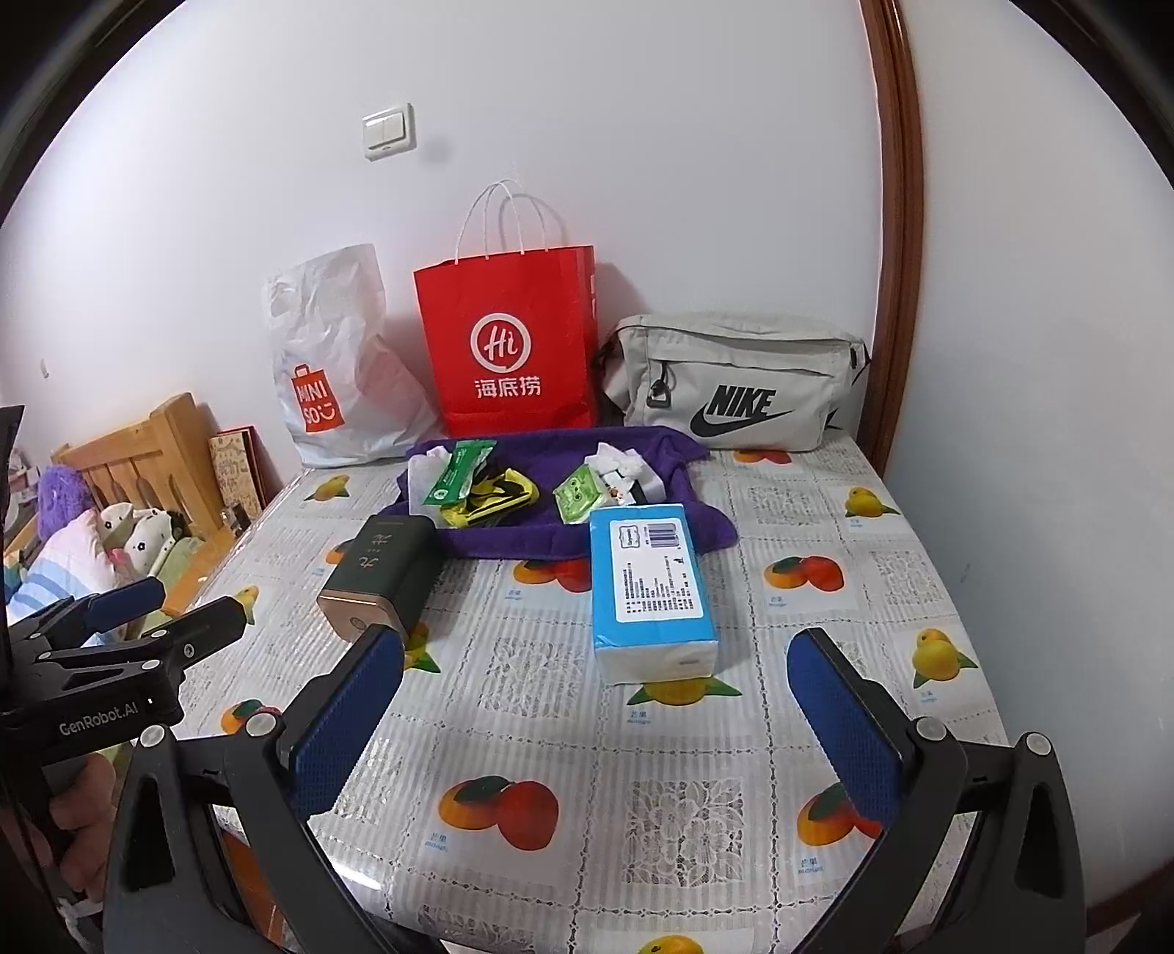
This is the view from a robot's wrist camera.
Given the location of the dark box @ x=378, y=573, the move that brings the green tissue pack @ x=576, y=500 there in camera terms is 16.9 centimetres to the left, 6.4 centimetres down and 11.5 centimetres back.
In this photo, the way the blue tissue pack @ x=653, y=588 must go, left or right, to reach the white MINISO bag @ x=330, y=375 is left.
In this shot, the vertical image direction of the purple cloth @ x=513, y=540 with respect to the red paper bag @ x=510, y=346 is down.
